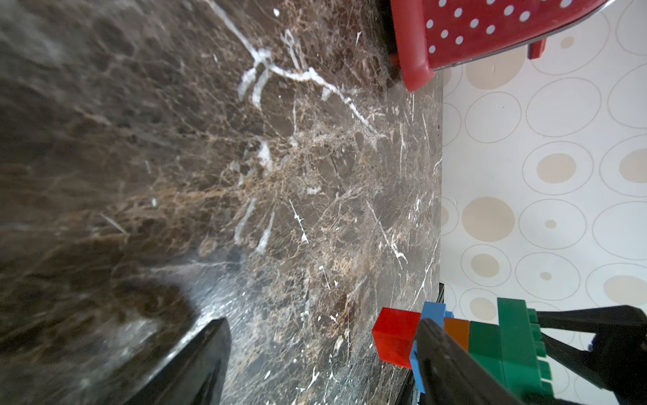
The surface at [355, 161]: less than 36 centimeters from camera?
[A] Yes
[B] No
A
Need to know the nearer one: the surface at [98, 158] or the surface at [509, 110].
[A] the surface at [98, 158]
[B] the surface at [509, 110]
A
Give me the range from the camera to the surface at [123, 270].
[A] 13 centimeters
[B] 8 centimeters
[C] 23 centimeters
B
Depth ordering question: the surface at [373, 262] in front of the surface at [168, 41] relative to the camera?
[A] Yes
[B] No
B
